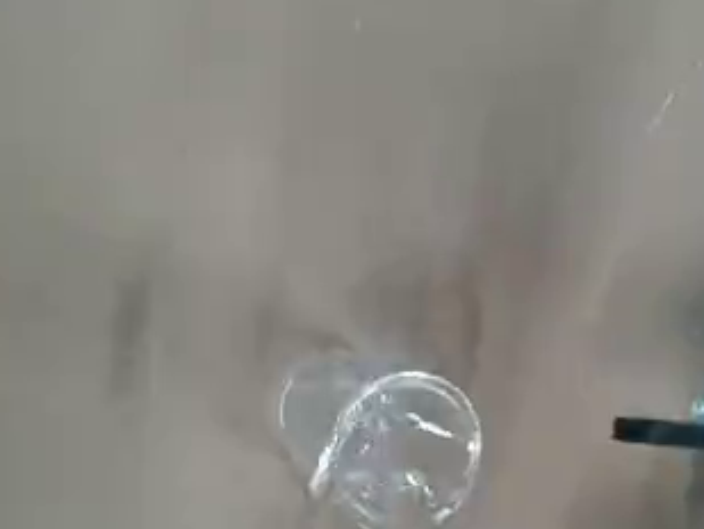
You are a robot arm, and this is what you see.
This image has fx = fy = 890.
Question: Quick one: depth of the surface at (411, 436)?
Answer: Around 12.5 in

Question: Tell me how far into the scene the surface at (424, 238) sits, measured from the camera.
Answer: Around 12.3 in

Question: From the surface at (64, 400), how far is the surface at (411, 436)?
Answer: Around 4.7 in

